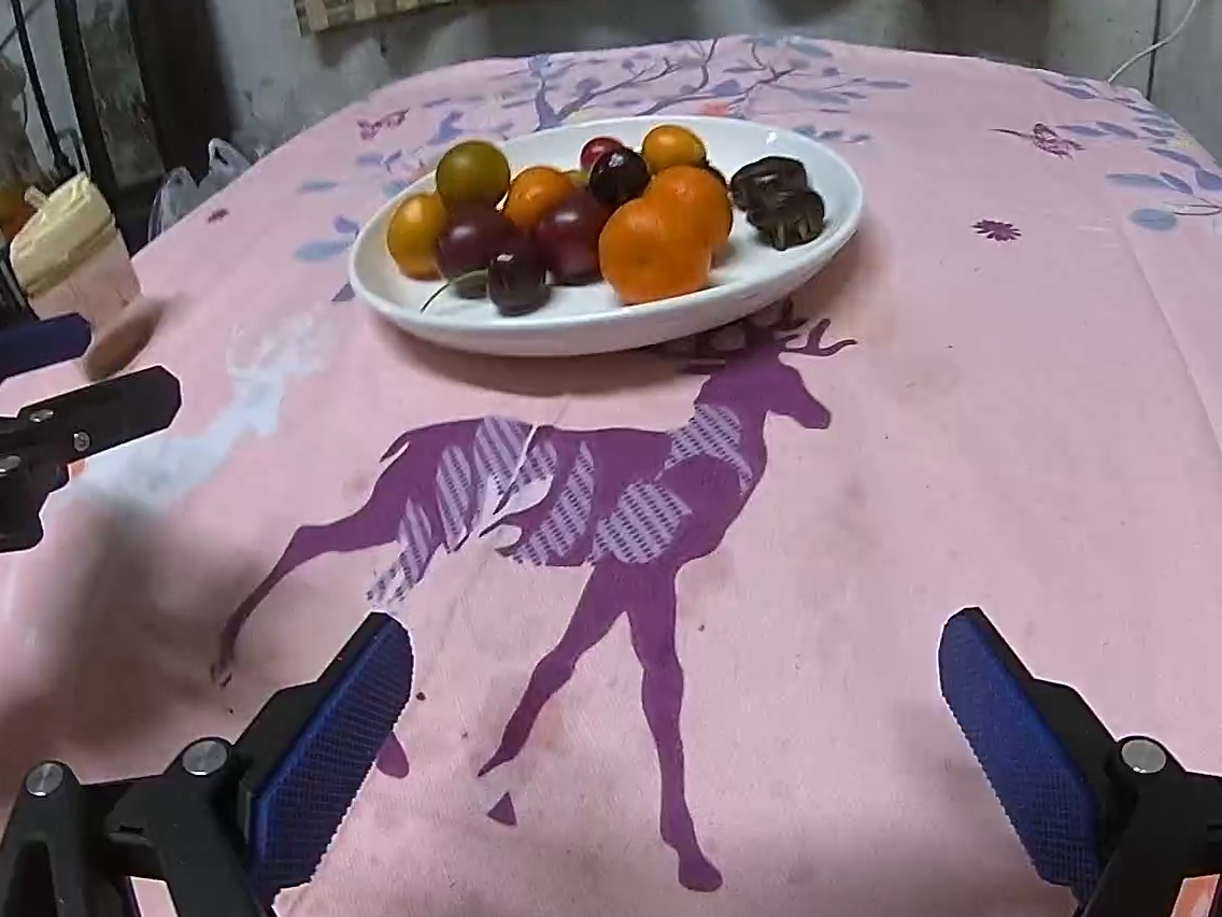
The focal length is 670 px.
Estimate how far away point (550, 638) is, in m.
0.176
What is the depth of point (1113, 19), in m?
0.760
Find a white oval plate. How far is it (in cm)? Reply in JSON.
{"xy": [580, 318], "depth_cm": 21.9}
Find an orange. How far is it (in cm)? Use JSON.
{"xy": [652, 254], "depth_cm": 24.8}
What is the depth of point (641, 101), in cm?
50.1
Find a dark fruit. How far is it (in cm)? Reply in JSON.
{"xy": [568, 230], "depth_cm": 27.7}
